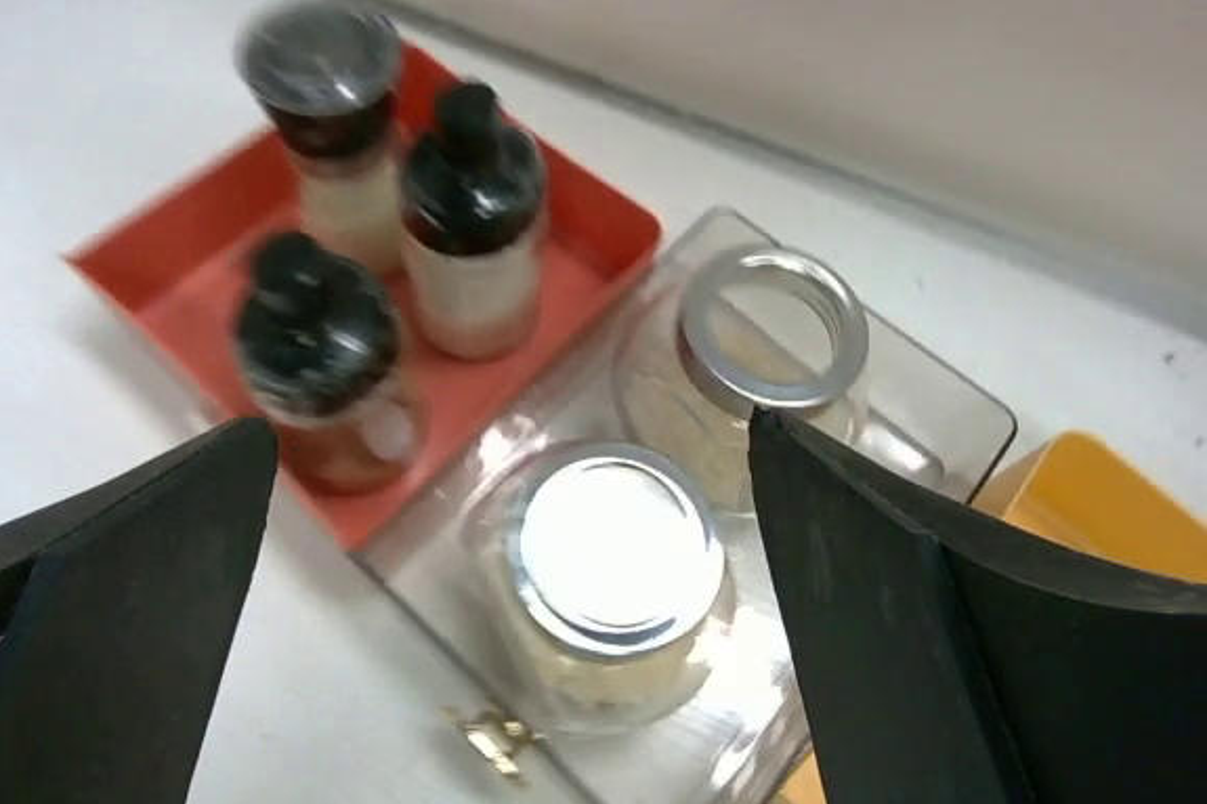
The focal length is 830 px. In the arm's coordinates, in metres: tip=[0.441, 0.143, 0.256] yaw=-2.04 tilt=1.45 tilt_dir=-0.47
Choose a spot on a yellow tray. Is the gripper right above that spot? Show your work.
Yellow tray: at (1073, 494)
Going straight down, the gripper lands at: (502, 616)
Error right in the image ≈ 0.249 m
Error up in the image ≈ 0.067 m
Image right, in the arm's axes = (cos(yaw), sin(yaw)) = (cos(-2.04), sin(-2.04)) = (-0.452, -0.892)
Image up, in the arm's axes = (-sin(yaw), cos(yaw)) = (0.892, -0.452)
Move = error right × image right + error up × image up = 0.249 × (-0.452, -0.892) + 0.067 × (0.892, -0.452) = (-0.053, -0.252) m
New position = tip + move = (0.441, 0.143) + (-0.053, -0.252) = (0.388, -0.109) m
Distance to move = √((-0.053)² + (-0.252)²) = 0.258 m
Lined up (within 0.02 m)? 0.258 ≥ 0.02, so no
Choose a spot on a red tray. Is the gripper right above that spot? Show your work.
Red tray: at (168, 265)
Going straight down, the gripper lands at: (502, 616)
Error right in the image ≈ -0.164 m
Error up in the image ≈ 0.177 m
Image right, in the arm's axes = (cos(yaw), sin(yaw)) = (cos(-2.04), sin(-2.04)) = (-0.452, -0.892)
Image up, in the arm's axes = (-sin(yaw), cos(yaw)) = (0.892, -0.452)
Move = error right × image right + error up × image up = -0.164 × (-0.452, -0.892) + 0.177 × (0.892, -0.452) = (0.232, 0.066) m
New position = tip + move = (0.441, 0.143) + (0.232, 0.066) = (0.673, 0.209) m
Distance to move = √(0.232² + 0.066²) = 0.241 m
Lined up (within 0.02 m)? 0.241 ≥ 0.02, so no
